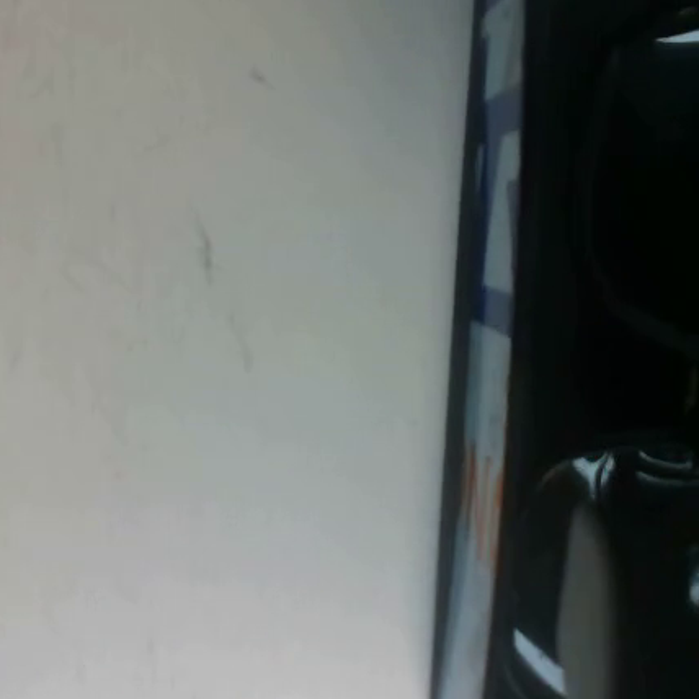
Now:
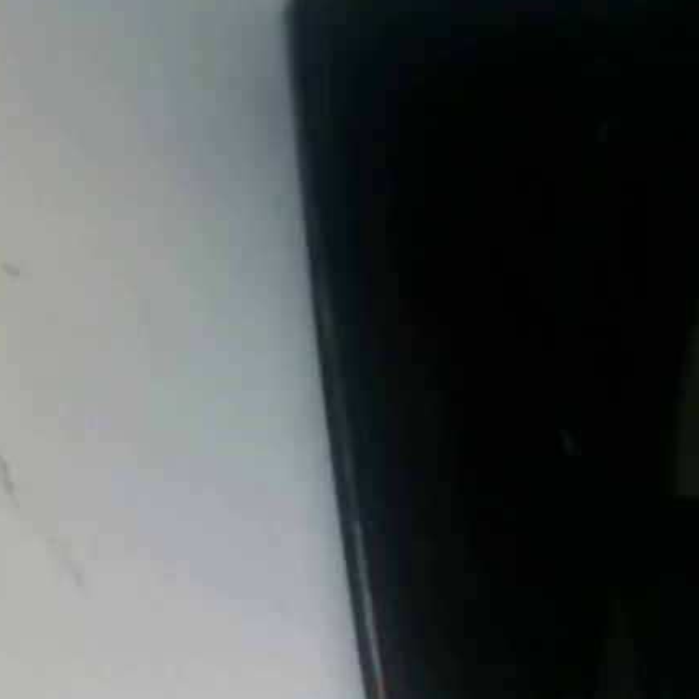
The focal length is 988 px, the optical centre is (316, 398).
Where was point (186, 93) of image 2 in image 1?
out of view
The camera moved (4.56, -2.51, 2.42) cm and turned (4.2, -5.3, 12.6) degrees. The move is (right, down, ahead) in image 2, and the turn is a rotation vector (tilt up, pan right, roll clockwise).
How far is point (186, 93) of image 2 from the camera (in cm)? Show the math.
Same point in image 1: out of view, so can't triangulate
Estimated depth ≈ 16.7 cm
